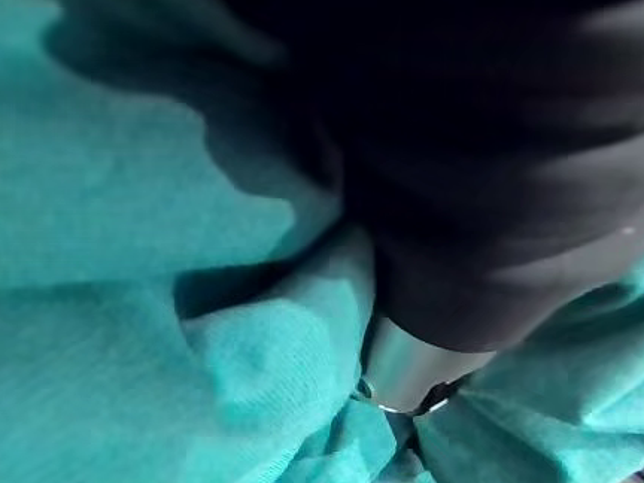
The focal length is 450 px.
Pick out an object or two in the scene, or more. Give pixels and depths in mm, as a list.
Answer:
- teal garment [30,286]: 55 mm

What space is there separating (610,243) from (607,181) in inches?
0.52

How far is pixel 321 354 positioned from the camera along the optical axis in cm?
6.8

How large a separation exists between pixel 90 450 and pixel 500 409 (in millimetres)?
81

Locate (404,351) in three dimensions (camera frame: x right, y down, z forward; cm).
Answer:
(1.5, 2.0, 8.0)

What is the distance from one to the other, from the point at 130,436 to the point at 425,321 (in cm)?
4.8

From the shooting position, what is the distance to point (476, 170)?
0.200 ft

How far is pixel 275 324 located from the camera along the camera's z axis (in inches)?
2.50

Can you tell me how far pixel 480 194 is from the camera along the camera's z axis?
6.2cm

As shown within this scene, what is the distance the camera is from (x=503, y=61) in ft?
0.178

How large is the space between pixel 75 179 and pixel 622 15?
0.061 m

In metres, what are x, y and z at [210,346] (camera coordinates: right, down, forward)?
(-0.016, 0.015, 0.061)

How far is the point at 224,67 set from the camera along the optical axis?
2.44 inches

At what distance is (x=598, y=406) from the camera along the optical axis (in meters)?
0.086

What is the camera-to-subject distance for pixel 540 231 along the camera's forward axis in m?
0.063
